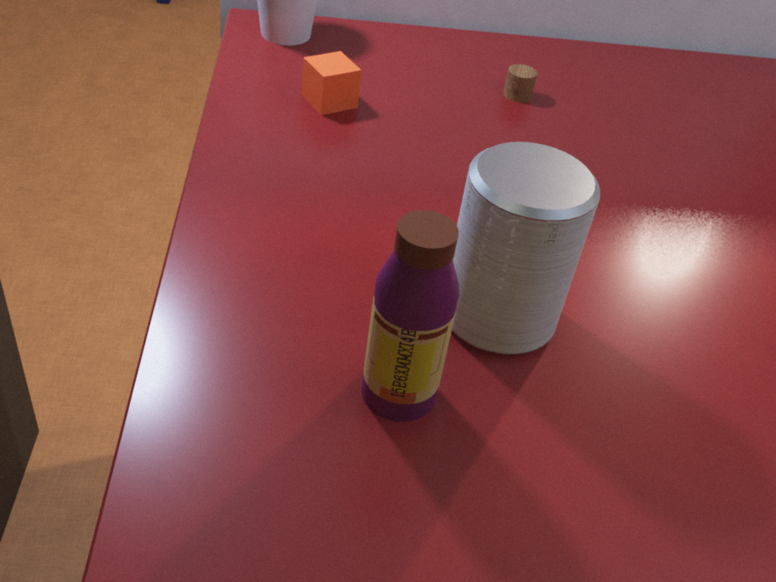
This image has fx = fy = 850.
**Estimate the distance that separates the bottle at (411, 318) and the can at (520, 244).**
3.2 in

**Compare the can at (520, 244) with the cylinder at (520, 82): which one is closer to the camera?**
The can

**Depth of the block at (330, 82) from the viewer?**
27.1 in

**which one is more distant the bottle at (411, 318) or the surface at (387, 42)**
The surface at (387, 42)

